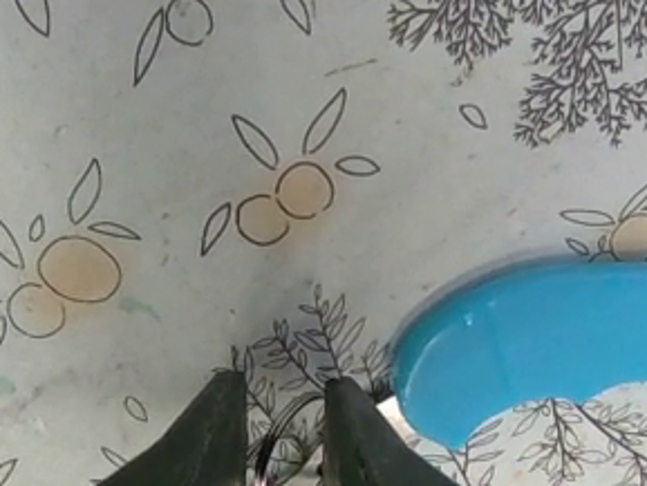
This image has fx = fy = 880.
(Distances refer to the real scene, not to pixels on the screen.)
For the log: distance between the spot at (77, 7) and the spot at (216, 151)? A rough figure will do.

3 cm.

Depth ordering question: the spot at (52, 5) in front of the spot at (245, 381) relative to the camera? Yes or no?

Yes.

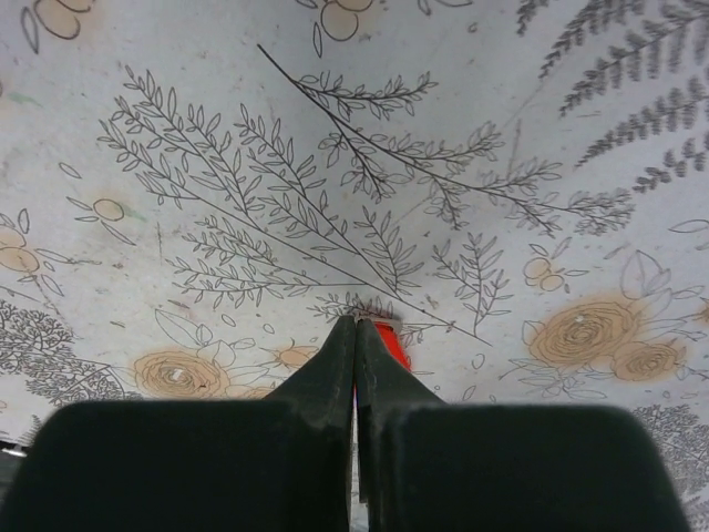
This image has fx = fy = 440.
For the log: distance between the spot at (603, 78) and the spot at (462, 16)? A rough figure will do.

4 cm.

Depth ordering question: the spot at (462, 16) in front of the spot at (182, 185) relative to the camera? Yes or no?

Yes.

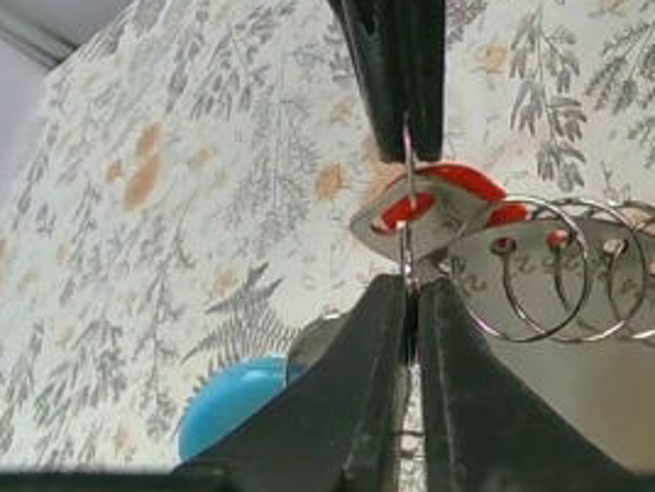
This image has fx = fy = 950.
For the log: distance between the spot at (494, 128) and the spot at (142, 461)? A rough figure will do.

24 cm.

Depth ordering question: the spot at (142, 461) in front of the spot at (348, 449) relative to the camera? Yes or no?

No.

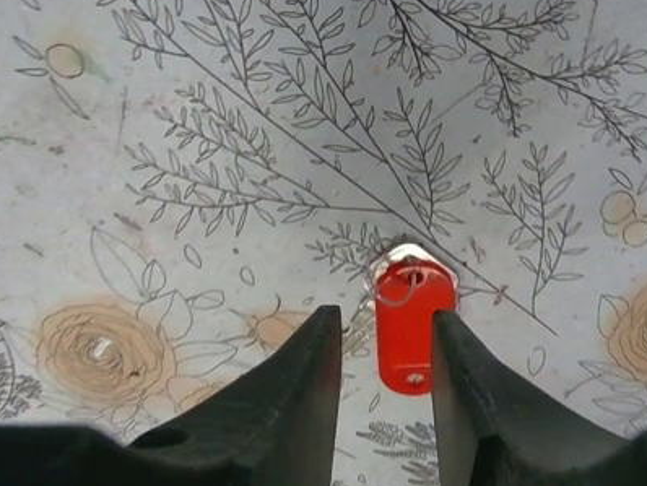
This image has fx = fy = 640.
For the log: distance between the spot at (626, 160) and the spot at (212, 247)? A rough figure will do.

11 cm.

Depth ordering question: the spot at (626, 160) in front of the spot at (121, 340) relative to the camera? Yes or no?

Yes.

